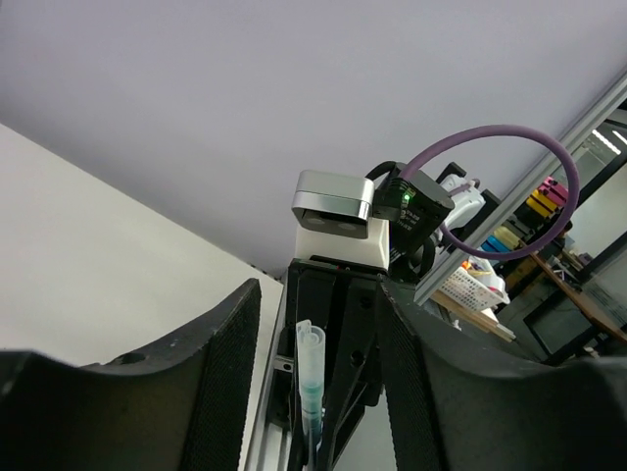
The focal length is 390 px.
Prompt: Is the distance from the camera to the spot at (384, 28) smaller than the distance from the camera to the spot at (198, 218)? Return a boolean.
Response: True

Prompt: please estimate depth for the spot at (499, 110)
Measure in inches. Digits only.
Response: 28.5

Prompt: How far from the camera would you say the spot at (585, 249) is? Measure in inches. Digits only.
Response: 168.4

